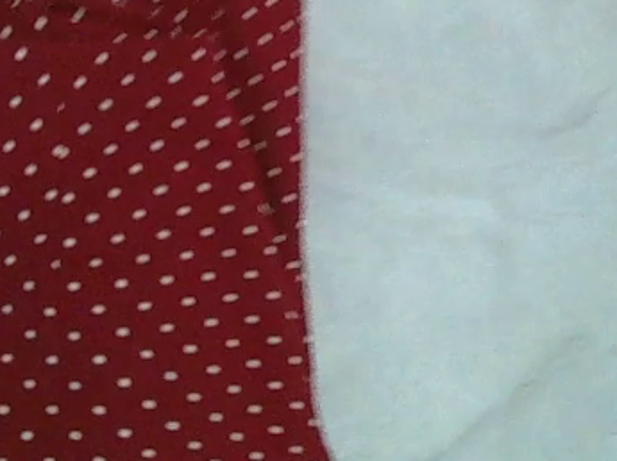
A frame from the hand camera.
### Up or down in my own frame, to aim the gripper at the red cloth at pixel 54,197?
down

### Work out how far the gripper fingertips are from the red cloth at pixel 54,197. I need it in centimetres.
approximately 19.5 cm

